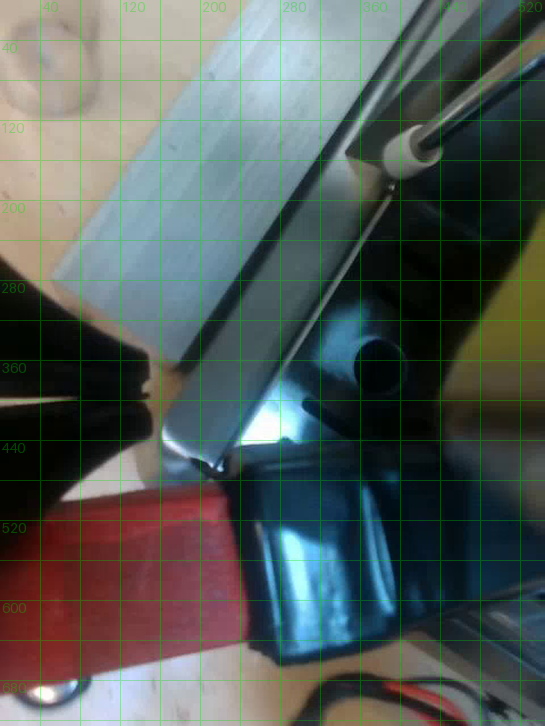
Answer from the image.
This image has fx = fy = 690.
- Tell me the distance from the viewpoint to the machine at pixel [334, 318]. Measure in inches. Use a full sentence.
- In camera coordinates, the machine at pixel [334, 318] has a depth of 9.1 in.
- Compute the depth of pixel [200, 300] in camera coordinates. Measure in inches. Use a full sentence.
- Pixel [200, 300] lies at roughly 9.0 in from the camera.
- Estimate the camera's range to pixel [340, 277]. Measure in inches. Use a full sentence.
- Judging by eye, pixel [340, 277] is 9.1 in from the camera.
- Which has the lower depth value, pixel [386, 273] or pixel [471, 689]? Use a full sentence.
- Comparing how far pixel [386, 273] and pixel [471, 689] are from the camera, the nearer is pixel [386, 273].
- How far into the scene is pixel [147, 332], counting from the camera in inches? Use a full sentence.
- Looking through the camera, pixel [147, 332] is about 8.8 in away.
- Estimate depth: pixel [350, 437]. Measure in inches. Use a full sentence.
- The picture puts pixel [350, 437] at a depth of 8.9 in.
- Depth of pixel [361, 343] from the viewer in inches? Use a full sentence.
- From the viewpoint of this photo, pixel [361, 343] is 9.1 in away.
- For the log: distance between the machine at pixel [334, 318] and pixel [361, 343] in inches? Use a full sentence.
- Going straight from the machine at pixel [334, 318] to pixel [361, 343] covers 0.5 in.
